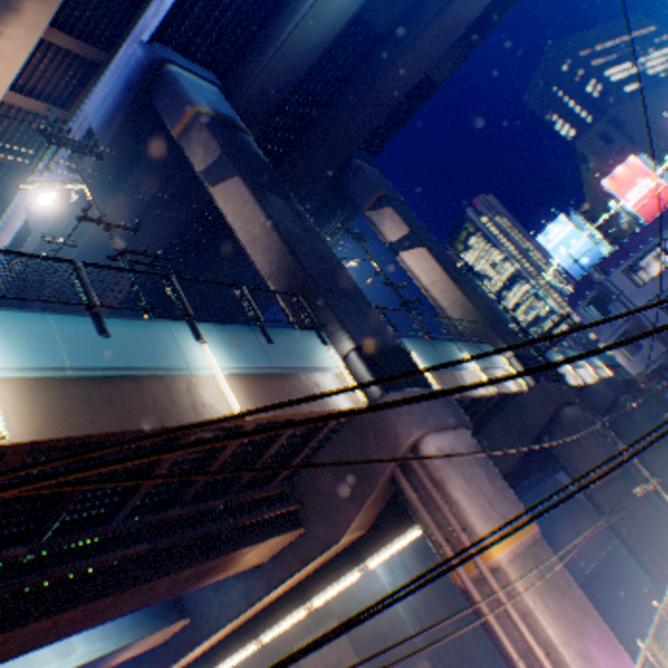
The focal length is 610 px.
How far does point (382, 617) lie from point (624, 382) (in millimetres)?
34268

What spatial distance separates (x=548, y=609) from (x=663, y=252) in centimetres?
3425

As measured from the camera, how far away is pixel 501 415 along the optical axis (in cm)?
2883

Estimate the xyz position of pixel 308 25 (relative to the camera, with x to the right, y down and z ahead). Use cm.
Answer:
(-113, -1283, 2411)

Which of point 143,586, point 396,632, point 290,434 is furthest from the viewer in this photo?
point 396,632

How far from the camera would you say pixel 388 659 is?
90.2ft

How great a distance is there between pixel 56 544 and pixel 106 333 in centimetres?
402

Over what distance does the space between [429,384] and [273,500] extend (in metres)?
5.65

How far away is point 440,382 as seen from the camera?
22.0 meters

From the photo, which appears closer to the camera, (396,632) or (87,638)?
(87,638)

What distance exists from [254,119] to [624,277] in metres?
29.2

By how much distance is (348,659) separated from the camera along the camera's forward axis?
28512 mm

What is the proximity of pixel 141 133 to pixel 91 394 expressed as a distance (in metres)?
16.7

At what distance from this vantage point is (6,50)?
1699 cm

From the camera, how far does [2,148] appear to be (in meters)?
21.6

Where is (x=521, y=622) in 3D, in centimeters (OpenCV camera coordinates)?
(397, 618, 1478)

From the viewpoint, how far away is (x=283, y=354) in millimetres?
15518

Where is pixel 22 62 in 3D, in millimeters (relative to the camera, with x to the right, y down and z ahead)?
(-9814, -8527, 17546)

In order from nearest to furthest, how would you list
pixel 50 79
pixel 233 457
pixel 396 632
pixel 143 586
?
pixel 143 586 → pixel 233 457 → pixel 50 79 → pixel 396 632

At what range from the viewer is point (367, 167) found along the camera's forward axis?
114ft

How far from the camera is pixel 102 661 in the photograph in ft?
58.9

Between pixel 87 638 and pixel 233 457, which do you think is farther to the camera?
pixel 87 638

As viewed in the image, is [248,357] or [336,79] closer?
[248,357]
